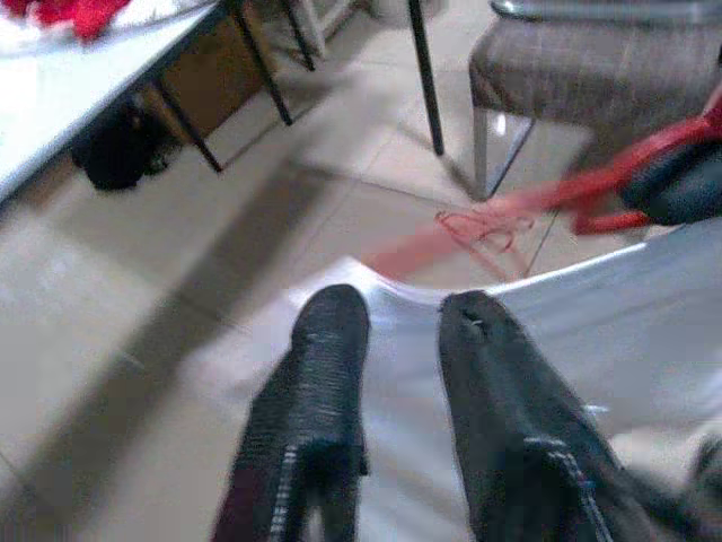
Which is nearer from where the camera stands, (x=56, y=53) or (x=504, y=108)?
(x=56, y=53)

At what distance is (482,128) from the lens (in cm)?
101.1

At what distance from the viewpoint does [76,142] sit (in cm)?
49.3

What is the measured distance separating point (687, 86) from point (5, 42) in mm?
1061

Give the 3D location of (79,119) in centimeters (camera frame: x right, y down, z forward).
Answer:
(-32.2, -17.5, 50.8)

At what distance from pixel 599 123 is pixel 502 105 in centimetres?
18.8

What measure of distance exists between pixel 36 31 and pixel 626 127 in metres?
0.984

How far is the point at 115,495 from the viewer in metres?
0.970

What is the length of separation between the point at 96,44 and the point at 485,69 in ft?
2.217

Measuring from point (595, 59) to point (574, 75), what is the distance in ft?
0.132

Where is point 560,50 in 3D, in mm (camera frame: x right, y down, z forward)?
(363, -419, 847)

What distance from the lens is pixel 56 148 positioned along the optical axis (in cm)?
49.0

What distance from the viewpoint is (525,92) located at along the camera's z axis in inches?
35.08

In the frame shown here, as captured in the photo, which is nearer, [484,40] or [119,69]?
[119,69]

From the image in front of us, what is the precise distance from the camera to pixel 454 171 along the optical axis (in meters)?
1.278

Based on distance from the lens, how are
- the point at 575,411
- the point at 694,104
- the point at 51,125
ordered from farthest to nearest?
the point at 694,104 > the point at 51,125 > the point at 575,411

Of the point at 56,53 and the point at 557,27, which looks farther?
the point at 557,27

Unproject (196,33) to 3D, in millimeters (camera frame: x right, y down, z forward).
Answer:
(-206, -294, 551)

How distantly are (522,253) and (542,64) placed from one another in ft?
1.380

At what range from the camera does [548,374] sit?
6.8 cm

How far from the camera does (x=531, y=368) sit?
0.068 metres

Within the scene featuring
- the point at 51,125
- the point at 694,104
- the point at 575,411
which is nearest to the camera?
the point at 575,411

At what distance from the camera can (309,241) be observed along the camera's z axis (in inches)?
49.54
